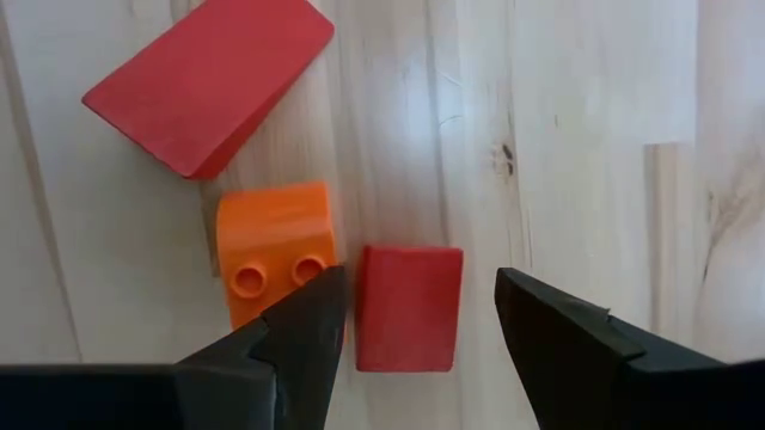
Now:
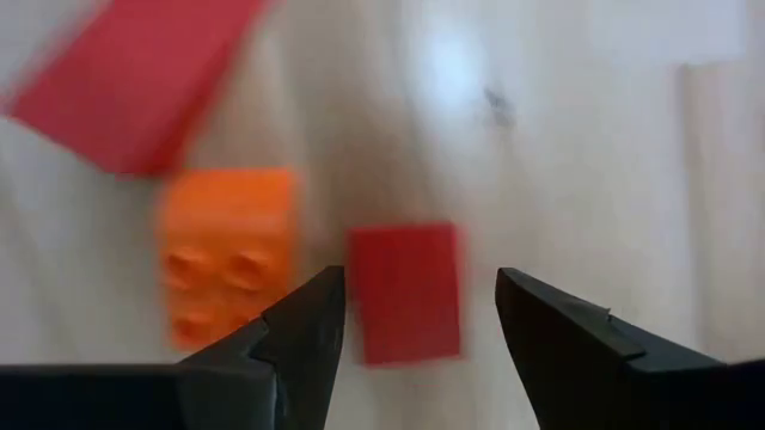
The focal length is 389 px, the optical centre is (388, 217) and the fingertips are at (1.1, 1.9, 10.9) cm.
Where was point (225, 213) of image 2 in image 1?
[274, 223]
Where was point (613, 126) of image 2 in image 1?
[595, 185]
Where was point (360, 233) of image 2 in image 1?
[378, 250]
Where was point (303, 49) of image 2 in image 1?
[348, 89]
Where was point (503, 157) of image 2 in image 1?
[508, 200]
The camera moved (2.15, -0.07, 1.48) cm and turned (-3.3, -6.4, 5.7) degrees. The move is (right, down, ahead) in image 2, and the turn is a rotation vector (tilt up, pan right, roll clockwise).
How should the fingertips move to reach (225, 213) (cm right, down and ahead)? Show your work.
Same point in image 1: (274, 223)
Lens distortion: small
Corrected for the turn = (274, 223) rotated by (3.3, 6.4, -5.7) degrees = (320, 210)
Disparity in x = 320 - 225 = 95 px
Pixels from centre = 320 - 388 = -68 px
Depth = (focal length · move right - pixels from centre · move ahead) / disparity = (389 · 2.15 - (-68) · 1.48) / 95 = (836.35 - (-100.64)) / 95 = 936.99 / 95 = 9.9 cm
Right of the camera = (x - centre x) · depth / focal length = (225 - 388) · 9.9 / 389 = -4.1 cm
Down from the camera = (y - centre y) · depth / focal length = (213 - 217) · 9.9 / 389 = -0.1 cm
From the fingertips = (right, down, depth) - fingertips = (-4.1, -0.1, 9.9) - (1.1, 1.9, 10.9) = (-5.2, -2.0, -1.0) cm
Between the fingers? no
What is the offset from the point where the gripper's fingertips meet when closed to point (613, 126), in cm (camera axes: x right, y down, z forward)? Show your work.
Same point in image 1: (595, 185)
Lens distortion: small
Corrected for the turn = (595, 185) rotated by (3.3, 6.4, -5.7) degrees = (651, 135)
Disparity in x = 651 - 613 = 38 px
Pixels from centre = 651 - 388 = 263 px
Depth = (focal length · move right - pixels from centre · move ahead) / disparity = (389 · 2.15 - 263 · 1.48) / 38 = (836.35 - 389.24) / 38 = 447.11 / 38 = 11.8 cm
Right of the camera = (x - centre x) · depth / focal length = (613 - 388) · 11.8 / 389 = 6.8 cm
Down from the camera = (y - centre y) · depth / focal length = (126 - 217) · 11.8 / 389 = -2.8 cm
From the fingertips = (right, down, depth) - fingertips = (6.8, -2.8, 11.8) - (1.1, 1.9, 10.9) = (5.7, -4.7, 0.9) cm
Between the fingers? no
